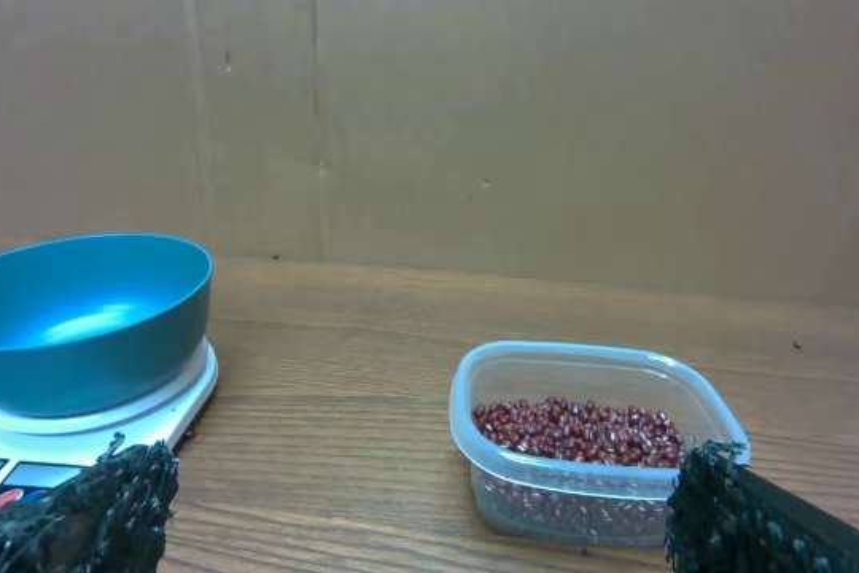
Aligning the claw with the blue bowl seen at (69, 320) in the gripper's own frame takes 28 centimeters left and 12 centimeters down.
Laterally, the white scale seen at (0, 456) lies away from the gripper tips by 26 centimeters left.
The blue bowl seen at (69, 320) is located 41 centimeters from the end effector's fingertips.
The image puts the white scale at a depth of 30 centimeters.
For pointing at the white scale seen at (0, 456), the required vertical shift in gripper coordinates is down.
